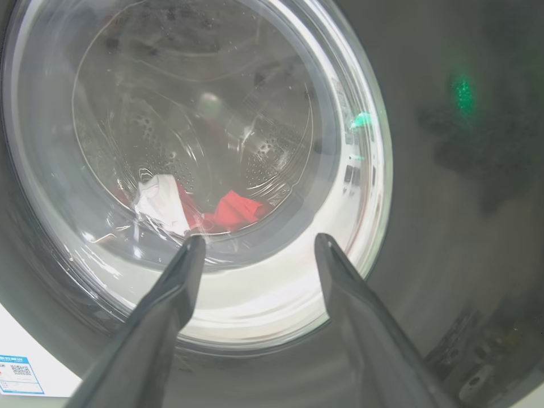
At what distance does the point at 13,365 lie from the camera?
1.248 feet

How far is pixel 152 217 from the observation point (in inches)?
15.19

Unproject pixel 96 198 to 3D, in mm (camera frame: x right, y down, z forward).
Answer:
(-225, -8, 340)

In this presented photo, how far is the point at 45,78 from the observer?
0.839 feet

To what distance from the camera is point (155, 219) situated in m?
0.387

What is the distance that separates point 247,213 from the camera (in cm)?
39.3

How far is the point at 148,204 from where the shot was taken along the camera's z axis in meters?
0.386

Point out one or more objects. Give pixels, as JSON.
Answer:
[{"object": "clothes", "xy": [237, 209]}, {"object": "white cloth", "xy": [158, 198]}]

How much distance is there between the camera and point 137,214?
0.378 m

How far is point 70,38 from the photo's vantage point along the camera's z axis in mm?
248
